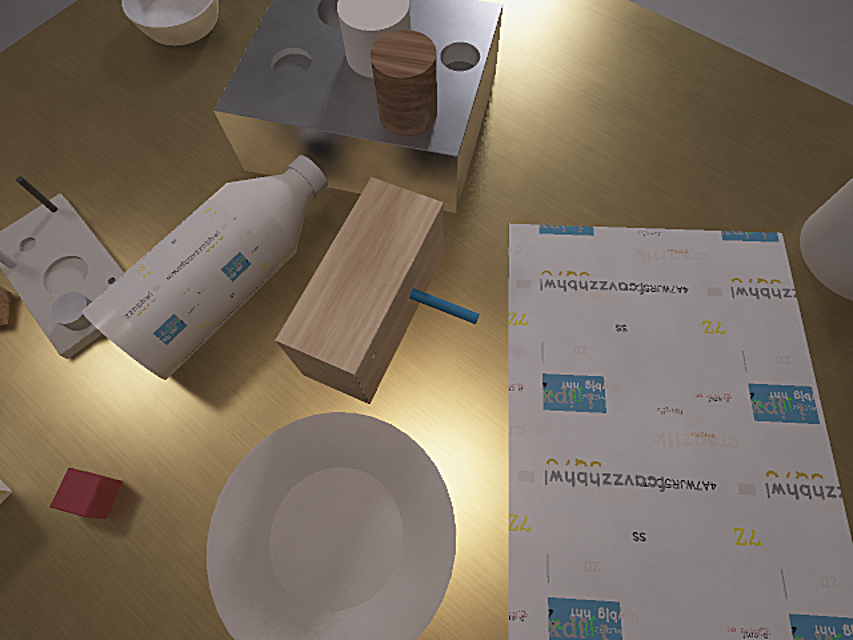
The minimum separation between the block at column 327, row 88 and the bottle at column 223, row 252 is 0.2 inches.
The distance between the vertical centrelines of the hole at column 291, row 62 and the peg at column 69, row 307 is 9.4 inches.
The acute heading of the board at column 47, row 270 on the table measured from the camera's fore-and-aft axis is 39 deg.
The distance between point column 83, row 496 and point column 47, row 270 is 7.3 inches.
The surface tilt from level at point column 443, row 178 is 90 deg.
